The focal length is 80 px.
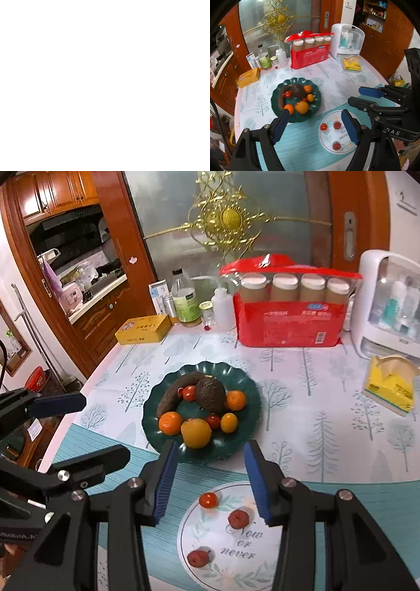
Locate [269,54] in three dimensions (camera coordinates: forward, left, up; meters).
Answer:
(0.478, 0.328, 0.254)

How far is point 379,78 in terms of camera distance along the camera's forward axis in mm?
508

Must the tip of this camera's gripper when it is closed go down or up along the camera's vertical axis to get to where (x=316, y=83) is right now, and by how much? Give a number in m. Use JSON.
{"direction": "up", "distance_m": 0.066}

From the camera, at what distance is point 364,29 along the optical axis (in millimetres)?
1303

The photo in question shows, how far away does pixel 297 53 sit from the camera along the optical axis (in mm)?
398

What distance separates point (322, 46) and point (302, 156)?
1.899 feet

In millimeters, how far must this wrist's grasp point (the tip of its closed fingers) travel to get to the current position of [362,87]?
110

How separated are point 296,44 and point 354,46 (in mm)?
452

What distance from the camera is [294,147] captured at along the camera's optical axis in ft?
0.827

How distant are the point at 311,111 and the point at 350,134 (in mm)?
265

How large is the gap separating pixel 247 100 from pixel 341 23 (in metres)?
0.906

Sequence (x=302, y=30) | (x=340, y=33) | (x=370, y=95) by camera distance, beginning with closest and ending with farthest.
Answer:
(x=370, y=95) < (x=340, y=33) < (x=302, y=30)

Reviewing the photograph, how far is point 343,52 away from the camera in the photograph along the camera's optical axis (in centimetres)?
52.4

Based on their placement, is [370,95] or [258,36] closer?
[370,95]

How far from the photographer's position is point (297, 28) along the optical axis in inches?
18.62

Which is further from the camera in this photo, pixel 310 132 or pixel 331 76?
pixel 331 76

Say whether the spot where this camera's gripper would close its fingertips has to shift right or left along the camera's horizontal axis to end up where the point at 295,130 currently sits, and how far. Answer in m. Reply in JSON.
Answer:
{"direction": "left", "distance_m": 0.077}

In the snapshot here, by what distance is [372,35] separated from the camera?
1.209 metres

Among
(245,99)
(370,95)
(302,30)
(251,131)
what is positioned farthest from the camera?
(302,30)

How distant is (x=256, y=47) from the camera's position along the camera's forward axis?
1.410 ft

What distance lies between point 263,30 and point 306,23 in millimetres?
321

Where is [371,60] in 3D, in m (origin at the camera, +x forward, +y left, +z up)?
(1.654, -1.497, 0.763)

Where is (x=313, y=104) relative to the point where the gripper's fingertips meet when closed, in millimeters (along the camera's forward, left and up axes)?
(231, 6, -36)

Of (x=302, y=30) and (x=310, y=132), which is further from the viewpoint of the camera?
(x=302, y=30)

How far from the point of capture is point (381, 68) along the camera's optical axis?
1430mm

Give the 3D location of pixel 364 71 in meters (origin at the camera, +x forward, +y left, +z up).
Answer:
(0.541, -0.392, 0.140)
